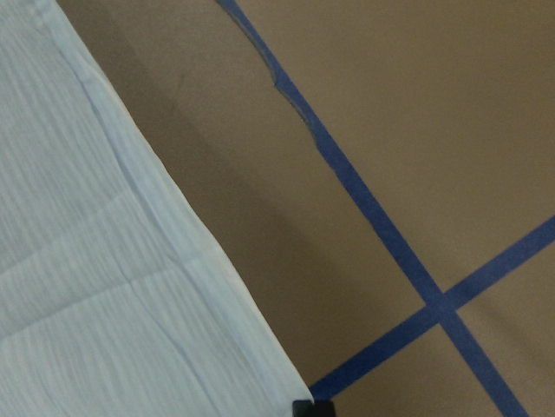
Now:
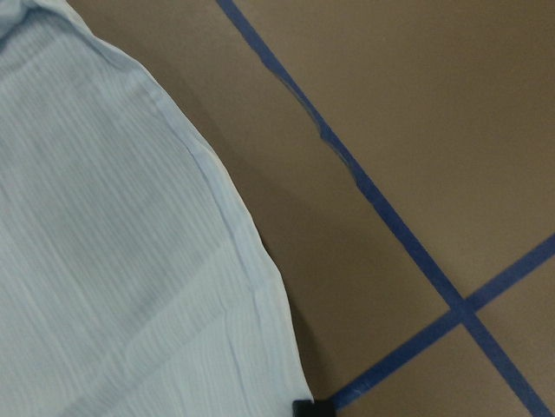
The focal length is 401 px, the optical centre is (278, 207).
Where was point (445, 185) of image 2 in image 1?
[425, 152]
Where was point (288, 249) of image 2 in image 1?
[226, 223]
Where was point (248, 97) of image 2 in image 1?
[188, 32]
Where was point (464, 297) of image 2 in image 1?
[443, 291]
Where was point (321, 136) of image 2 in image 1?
[276, 85]
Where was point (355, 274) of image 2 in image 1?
[310, 257]
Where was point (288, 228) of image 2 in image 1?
[228, 197]
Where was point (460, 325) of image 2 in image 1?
[437, 325]
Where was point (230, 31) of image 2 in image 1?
out of view
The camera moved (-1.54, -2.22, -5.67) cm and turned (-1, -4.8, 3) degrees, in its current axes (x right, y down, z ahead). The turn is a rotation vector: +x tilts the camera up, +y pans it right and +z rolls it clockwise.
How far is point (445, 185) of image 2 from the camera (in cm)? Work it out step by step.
In image 1: (425, 152)
Lens distortion: small
Without the rotation = (425, 152) rotated by (1, 4.8, -3) degrees = (461, 134)
Parallax in y = 134 - 185 = -51 px
Pixels from centre = 134 - 207 = -73 px
Depth = (focal length * move down - pixels from centre * move ahead) / parallax = (401 * (-2.22) - (-73) * (-5.67)) / (-51) = (-890.22 - 413.91) / (-51) = -1304.13 / (-51) = 25.6 cm
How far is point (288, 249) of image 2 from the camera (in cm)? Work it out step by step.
In image 1: (226, 223)
Lens distortion: small
Without the rotation = (226, 223) rotated by (1, 4.8, -3) degrees = (261, 218)
Parallax in y = 218 - 249 = -31 px
Pixels from centre = 218 - 207 = 11 px
Depth = (focal length * move down - pixels from centre * move ahead) / parallax = (401 * (-2.22) - 11 * (-5.67)) / (-31) = (-890.22 - (-62.37)) / (-31) = -827.85 / (-31) = 26.7 cm
